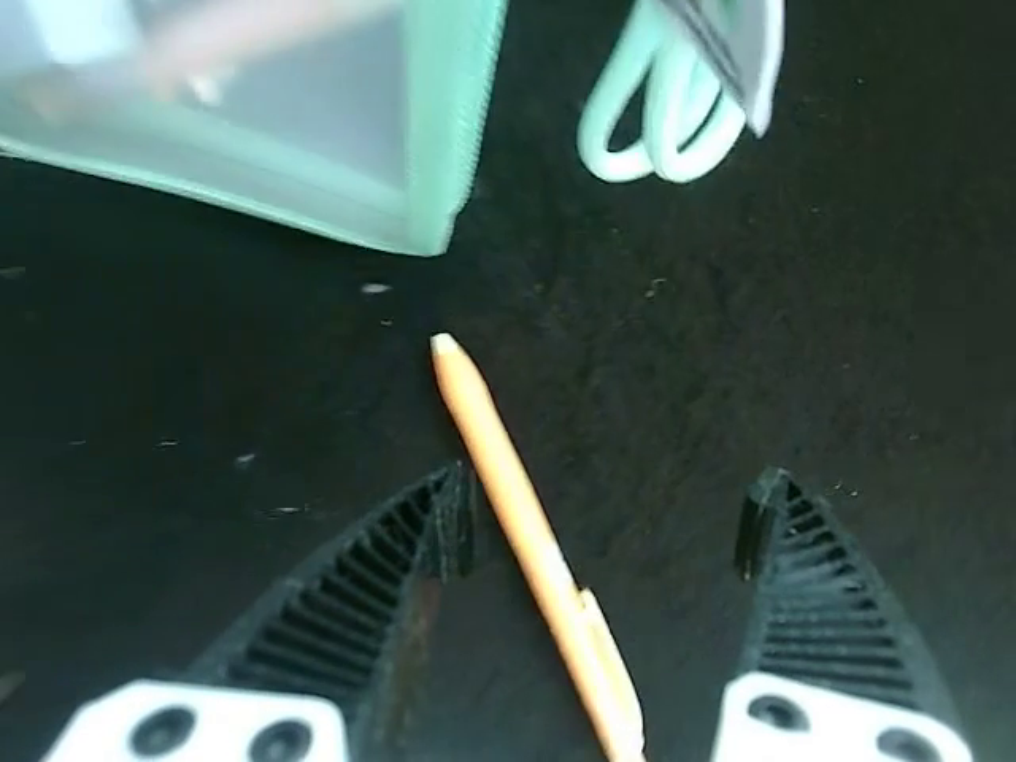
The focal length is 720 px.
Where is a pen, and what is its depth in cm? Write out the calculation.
Location: (573, 615)
Edges: (517, 557), (555, 539)
Size in the image = √((555 - 517)² + (557 - 539)²) = 42 px
Actual size ≈ 1.3 cm
Distance from the camera = focal length × actual size / size in the image = 720 × 1.3 / 42 = 22.3 cm
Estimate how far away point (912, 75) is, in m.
0.287
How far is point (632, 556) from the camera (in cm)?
23.8
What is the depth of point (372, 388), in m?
0.227
